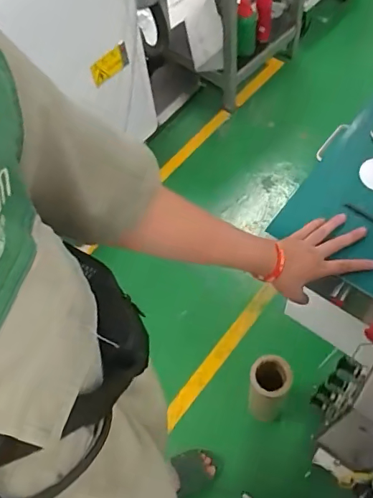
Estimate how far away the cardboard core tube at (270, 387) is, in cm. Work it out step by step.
Opposite edges: (271, 354), (267, 421)
Real size ≈ 18.3 cm
Size in the image = √((271 - 267)² + (421 - 354)²) = 67 px
Focal length ≈ 450 px
Depth = focal length · real size / size in the image = 450 · 18.3 / 67 = 122.9 cm
